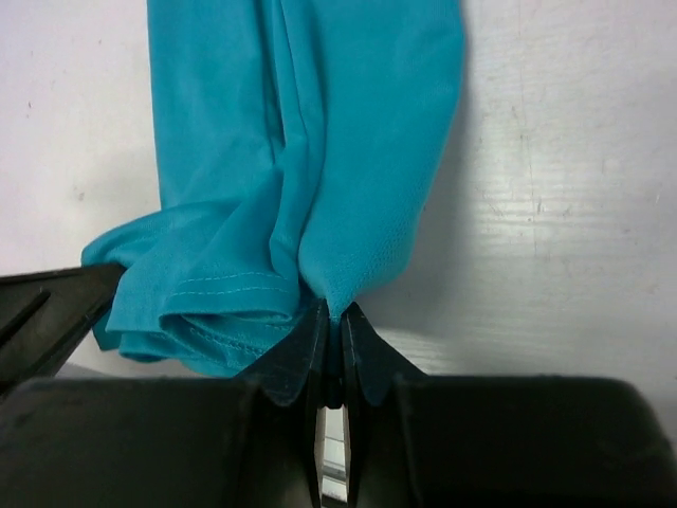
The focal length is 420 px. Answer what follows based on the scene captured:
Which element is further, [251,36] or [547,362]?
[251,36]

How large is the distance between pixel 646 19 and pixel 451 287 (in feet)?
0.44

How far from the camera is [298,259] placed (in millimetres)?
183

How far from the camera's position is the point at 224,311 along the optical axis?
0.556 ft

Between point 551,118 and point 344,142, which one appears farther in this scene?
point 344,142

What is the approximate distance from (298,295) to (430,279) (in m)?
0.07

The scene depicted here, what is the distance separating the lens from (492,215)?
0.619 ft

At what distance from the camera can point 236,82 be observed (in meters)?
0.25

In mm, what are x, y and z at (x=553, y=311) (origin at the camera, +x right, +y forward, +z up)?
(92, 174, -25)

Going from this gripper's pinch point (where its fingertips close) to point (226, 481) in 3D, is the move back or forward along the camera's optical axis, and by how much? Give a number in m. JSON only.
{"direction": "back", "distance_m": 0.116}

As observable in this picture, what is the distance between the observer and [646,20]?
165 mm

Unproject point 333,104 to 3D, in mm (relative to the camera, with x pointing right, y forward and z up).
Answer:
(-1, 220, 79)

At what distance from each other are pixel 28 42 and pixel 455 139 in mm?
456

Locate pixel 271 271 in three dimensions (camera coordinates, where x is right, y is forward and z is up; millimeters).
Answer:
(-28, 181, -8)

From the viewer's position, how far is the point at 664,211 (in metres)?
0.16

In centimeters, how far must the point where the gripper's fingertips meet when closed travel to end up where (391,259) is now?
4.6

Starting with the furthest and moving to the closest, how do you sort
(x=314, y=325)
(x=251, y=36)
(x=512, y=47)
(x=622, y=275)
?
(x=251, y=36) → (x=512, y=47) → (x=622, y=275) → (x=314, y=325)

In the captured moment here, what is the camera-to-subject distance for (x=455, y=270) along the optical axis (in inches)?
7.69

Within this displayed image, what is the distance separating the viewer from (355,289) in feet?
0.50

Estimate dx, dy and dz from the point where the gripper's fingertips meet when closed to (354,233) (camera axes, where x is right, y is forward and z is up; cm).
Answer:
(1.1, 3.1, 2.7)

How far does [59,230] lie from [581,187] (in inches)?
15.61

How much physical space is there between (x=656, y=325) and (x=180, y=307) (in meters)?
0.19

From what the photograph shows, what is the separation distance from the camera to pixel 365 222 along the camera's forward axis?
0.18 m

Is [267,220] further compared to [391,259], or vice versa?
[267,220]

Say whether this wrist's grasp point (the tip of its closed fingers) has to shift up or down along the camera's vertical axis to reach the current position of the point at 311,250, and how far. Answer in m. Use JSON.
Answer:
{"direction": "up", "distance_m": 0.020}

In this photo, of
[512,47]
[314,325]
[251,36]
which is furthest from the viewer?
[251,36]

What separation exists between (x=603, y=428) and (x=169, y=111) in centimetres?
29.7
